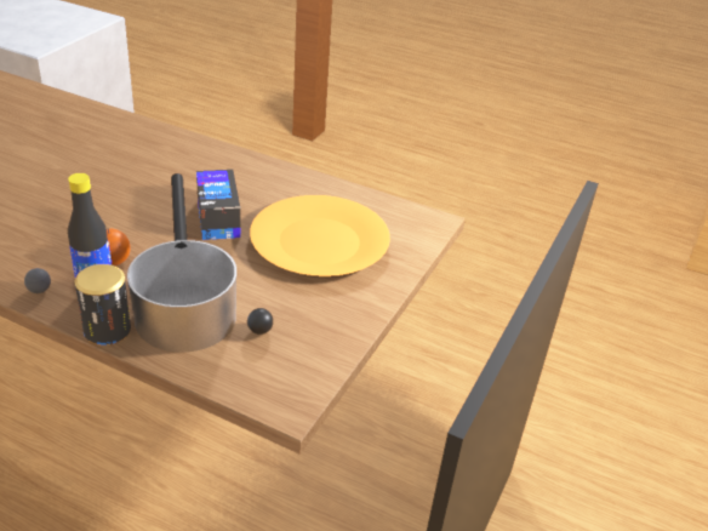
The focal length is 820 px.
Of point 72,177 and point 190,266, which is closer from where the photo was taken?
point 72,177

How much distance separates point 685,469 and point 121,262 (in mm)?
1427

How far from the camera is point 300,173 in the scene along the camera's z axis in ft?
5.630

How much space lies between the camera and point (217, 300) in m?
1.234

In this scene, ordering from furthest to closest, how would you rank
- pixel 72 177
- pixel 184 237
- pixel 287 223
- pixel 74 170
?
pixel 74 170 → pixel 287 223 → pixel 184 237 → pixel 72 177

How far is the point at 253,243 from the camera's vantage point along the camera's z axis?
1.472 m

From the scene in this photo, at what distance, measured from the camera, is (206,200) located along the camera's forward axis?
148.4 centimetres

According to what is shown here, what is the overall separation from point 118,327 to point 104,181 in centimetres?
49.3

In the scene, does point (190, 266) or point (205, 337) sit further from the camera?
point (190, 266)

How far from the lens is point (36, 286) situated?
1325 millimetres

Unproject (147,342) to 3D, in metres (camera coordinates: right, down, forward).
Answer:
(-0.325, 0.121, 1.275)

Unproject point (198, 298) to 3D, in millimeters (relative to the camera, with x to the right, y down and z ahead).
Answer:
(-261, 56, 1364)

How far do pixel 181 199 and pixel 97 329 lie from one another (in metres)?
0.286

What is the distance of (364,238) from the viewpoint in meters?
1.535

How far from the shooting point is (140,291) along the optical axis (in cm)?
132.5

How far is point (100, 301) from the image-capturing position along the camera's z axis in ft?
3.955

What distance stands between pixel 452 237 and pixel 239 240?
1.334ft
